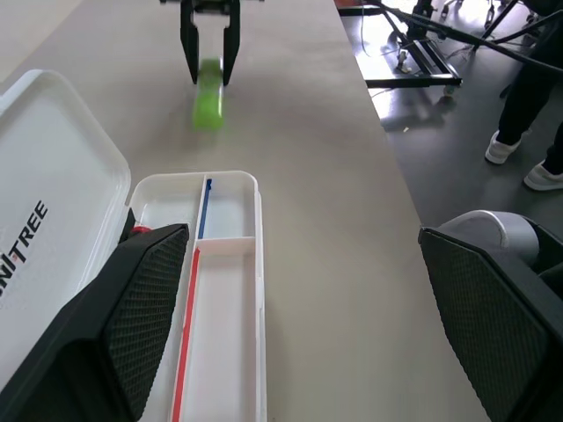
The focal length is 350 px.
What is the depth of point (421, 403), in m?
0.158
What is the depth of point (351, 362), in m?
0.171
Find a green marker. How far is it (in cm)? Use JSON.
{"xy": [208, 107], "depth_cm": 29.4}
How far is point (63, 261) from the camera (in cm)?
17.3
